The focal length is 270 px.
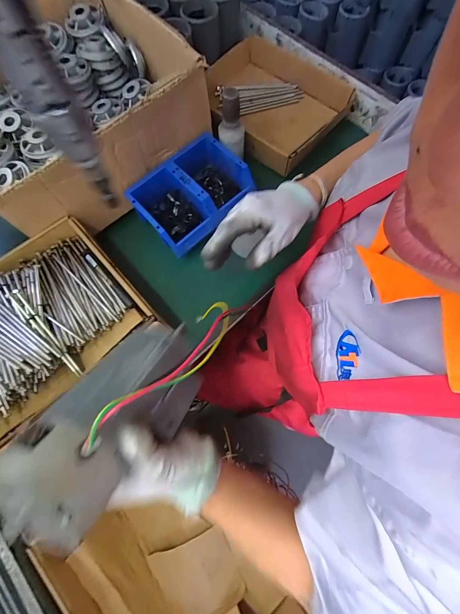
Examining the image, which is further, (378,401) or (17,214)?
(17,214)

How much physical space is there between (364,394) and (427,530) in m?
0.081

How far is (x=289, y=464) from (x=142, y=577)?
0.408 meters

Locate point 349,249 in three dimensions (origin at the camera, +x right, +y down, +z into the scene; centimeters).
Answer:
(11.7, -5.7, 26.9)

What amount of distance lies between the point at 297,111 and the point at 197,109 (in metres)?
0.276

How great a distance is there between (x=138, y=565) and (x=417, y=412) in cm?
52.8

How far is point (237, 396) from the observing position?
25.38 inches

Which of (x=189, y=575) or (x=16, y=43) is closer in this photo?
(x=16, y=43)

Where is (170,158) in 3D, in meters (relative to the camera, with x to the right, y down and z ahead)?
(-0.114, -0.286, 0.526)

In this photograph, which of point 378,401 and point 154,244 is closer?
point 378,401

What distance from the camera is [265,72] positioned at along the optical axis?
668mm

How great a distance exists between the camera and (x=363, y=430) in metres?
0.208

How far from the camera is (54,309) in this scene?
447 millimetres

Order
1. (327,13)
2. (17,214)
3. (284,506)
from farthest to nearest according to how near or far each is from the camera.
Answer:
(327,13), (17,214), (284,506)

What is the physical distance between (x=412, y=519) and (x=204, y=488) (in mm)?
164

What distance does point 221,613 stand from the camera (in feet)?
1.440

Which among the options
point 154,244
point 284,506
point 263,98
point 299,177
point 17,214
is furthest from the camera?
point 263,98

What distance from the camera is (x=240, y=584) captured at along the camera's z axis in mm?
454

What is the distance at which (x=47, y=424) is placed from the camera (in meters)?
0.198

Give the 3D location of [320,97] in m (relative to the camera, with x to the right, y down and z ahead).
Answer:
(0.214, -0.493, 0.643)

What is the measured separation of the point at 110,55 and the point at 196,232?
38.2cm

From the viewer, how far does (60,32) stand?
52.9 centimetres

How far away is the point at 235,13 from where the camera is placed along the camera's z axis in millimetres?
617
